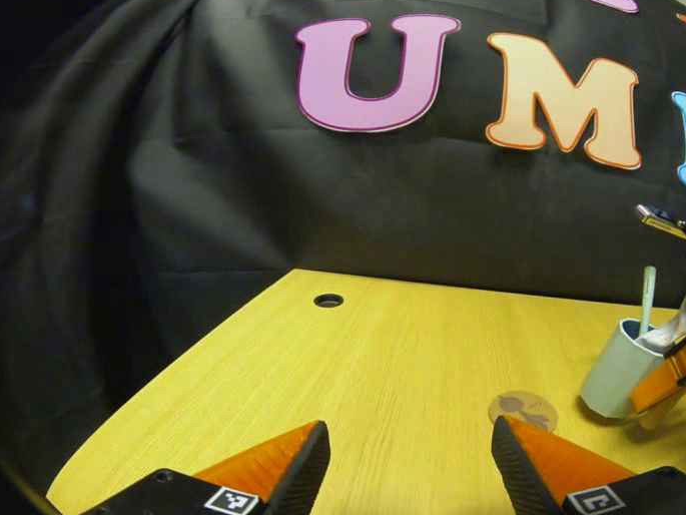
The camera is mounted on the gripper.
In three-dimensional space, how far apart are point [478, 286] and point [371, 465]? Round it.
About 47 cm.

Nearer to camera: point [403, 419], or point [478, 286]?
Point [403, 419].

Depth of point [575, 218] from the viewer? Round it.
About 50 cm.

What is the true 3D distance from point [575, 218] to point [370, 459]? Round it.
About 58 cm.

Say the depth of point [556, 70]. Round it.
About 41 cm.

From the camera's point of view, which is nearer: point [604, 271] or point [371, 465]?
Point [371, 465].

